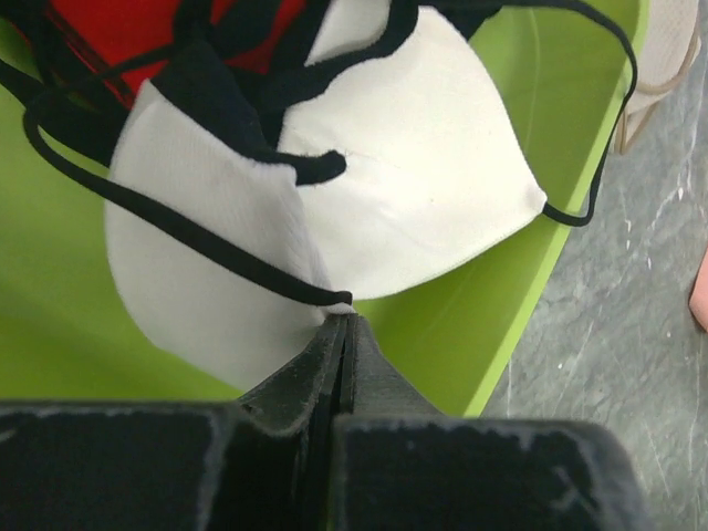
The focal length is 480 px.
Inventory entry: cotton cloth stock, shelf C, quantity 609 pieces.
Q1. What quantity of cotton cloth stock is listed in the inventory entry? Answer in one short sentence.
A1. The entry lists 609 pieces.

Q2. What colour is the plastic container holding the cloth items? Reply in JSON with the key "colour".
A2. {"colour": "green"}

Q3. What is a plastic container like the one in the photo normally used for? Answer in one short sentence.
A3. It is normally used for holding and carrying things.

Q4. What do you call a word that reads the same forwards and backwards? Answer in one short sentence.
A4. It is called a palindrome.

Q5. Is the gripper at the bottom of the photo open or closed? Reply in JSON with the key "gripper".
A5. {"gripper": "closed"}

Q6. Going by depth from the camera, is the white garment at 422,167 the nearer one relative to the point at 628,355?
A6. Yes.

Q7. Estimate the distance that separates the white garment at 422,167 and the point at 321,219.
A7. About 4.7 cm.

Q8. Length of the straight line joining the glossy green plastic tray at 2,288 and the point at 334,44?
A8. About 16.1 cm.

